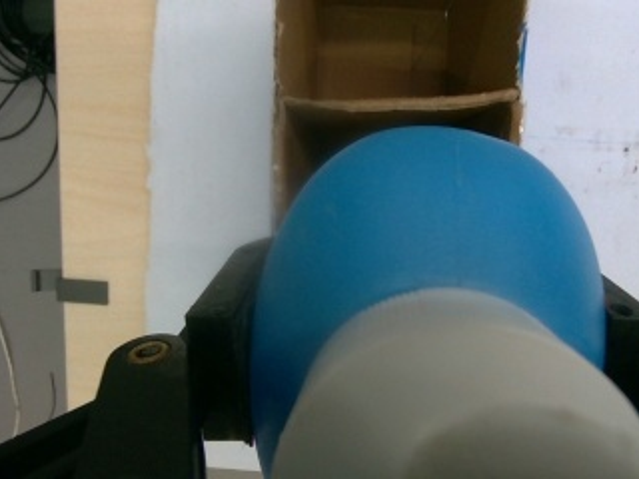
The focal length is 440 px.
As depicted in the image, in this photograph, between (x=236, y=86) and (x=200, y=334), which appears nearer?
(x=200, y=334)

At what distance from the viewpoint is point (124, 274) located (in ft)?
1.275

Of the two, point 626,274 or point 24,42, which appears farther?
point 24,42

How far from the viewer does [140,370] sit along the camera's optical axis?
0.253ft

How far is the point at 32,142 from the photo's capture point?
3.519ft

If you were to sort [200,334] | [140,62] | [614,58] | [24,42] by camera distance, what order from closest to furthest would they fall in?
[200,334]
[614,58]
[140,62]
[24,42]

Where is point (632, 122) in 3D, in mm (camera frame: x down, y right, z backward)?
(-90, 240, -312)

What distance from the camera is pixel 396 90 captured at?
0.324 m

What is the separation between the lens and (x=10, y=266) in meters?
1.128

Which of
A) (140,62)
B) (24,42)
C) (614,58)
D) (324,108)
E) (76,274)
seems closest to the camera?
(324,108)

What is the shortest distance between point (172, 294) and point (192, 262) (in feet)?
0.115

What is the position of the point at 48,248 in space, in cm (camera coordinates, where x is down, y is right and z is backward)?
(2.2, -65.8, -111.4)

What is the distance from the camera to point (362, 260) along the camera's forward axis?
81mm

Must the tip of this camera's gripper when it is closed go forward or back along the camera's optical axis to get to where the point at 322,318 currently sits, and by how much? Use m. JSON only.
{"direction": "back", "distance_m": 0.033}

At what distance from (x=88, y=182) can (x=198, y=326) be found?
34.4 cm

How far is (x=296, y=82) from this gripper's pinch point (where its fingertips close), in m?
0.142

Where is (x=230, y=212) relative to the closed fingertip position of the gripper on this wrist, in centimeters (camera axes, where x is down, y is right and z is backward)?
(-2.9, -9.0, -24.5)

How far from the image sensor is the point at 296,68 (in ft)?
0.718

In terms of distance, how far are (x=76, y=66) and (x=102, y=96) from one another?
1.24 inches

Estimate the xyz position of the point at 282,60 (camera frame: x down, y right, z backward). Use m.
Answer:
(-0.073, -0.015, -0.178)

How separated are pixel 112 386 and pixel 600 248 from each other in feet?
1.185

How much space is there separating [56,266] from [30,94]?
40.5cm

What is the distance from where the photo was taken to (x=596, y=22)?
306mm

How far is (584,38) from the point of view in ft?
1.012

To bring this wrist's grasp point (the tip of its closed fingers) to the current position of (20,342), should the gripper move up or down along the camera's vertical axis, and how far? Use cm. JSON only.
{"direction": "down", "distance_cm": 25.2}

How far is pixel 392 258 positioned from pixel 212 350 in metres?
0.040

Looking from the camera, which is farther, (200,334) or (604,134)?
(604,134)
